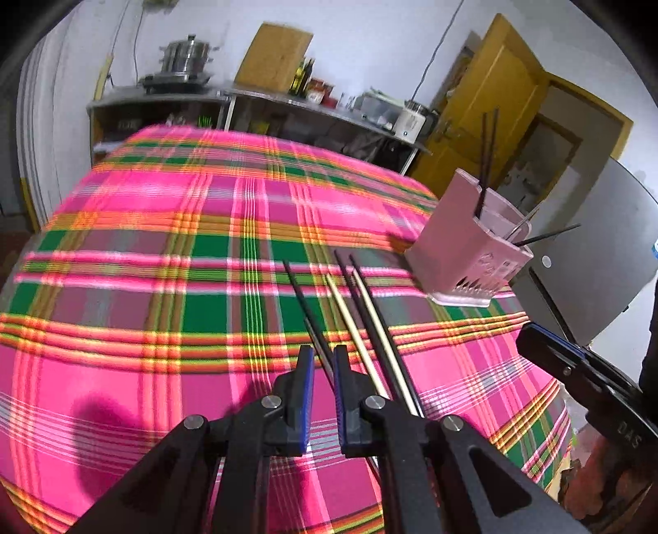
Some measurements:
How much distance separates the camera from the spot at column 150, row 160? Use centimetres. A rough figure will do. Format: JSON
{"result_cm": 28}
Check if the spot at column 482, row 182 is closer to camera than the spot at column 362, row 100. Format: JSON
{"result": true}
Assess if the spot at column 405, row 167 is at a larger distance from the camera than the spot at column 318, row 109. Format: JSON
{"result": true}
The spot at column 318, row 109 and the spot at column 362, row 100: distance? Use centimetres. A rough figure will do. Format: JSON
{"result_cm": 50}
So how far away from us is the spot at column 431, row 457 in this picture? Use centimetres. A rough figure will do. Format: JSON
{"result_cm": 6}
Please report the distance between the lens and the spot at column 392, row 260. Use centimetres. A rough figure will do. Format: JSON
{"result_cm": 31}
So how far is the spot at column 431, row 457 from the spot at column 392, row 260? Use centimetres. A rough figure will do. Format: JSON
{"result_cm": 27}
